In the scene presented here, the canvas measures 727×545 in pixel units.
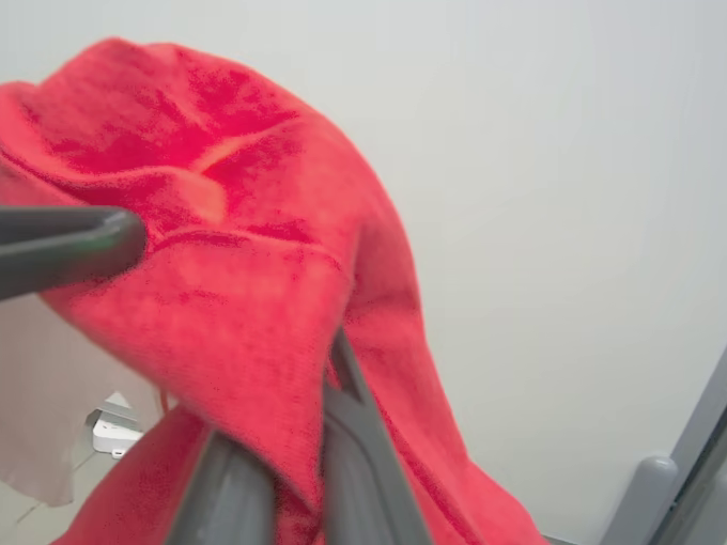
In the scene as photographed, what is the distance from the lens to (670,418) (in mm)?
603

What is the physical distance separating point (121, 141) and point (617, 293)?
568mm

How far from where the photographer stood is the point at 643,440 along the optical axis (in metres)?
0.619

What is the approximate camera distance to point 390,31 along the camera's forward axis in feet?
1.721

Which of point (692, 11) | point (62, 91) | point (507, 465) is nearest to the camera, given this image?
point (62, 91)

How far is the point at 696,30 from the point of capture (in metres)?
0.478

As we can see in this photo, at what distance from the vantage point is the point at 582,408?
620mm

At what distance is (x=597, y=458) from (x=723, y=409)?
14.1 centimetres

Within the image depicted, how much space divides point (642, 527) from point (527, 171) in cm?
46.2

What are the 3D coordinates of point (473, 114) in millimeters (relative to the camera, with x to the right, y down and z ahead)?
(107, -156, 536)

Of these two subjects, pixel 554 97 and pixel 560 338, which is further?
pixel 560 338

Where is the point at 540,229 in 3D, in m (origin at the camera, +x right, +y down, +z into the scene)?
(0.181, -0.044, 0.561)

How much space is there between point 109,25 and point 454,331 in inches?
20.92

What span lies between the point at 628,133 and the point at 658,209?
0.081 m

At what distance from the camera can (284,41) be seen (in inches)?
21.52

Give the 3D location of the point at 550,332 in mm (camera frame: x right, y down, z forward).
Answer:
(205, 67, 597)

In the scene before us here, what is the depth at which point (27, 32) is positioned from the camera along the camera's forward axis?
597 millimetres

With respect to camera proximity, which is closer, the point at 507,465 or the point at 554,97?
the point at 554,97

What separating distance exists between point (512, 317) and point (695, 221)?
194mm

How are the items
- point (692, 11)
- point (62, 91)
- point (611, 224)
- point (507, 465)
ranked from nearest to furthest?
1. point (62, 91)
2. point (692, 11)
3. point (611, 224)
4. point (507, 465)

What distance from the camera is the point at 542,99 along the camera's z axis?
52.0cm

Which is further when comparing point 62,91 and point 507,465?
point 507,465

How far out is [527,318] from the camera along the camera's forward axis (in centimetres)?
59.5
